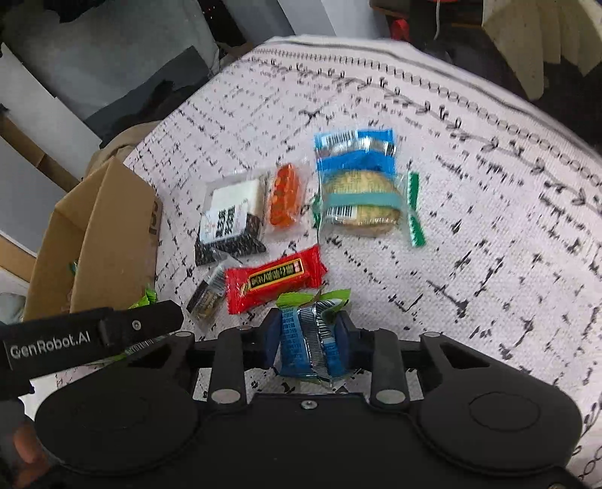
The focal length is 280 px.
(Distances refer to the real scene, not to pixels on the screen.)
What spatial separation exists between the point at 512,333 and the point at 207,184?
0.295 meters

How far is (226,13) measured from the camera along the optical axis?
1234mm

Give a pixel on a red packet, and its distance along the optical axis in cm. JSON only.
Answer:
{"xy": [274, 278], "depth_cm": 18.0}

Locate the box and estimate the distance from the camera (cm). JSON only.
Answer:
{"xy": [108, 240], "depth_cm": 20.5}

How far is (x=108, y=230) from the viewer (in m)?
0.209

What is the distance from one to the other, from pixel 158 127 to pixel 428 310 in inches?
20.04

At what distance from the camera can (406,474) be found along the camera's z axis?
34mm

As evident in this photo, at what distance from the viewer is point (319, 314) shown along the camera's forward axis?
13.0 centimetres

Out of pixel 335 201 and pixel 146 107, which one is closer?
pixel 335 201

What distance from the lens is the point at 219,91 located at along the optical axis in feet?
1.258

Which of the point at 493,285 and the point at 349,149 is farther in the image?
the point at 349,149

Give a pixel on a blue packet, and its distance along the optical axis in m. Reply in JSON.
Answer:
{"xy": [297, 338], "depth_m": 0.128}

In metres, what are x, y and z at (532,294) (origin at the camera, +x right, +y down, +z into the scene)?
(0.134, 0.029, 0.127)

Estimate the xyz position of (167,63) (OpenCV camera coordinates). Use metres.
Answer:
(-0.915, -1.184, 1.356)

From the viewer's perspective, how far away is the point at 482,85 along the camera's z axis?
201mm

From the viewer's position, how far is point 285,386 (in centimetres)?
16.1

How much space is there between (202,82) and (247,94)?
1.213 metres

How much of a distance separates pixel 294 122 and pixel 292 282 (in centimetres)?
17.8

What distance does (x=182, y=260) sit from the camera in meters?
0.249

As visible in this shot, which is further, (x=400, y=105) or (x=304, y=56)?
(x=304, y=56)

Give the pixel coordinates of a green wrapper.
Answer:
(316, 297)
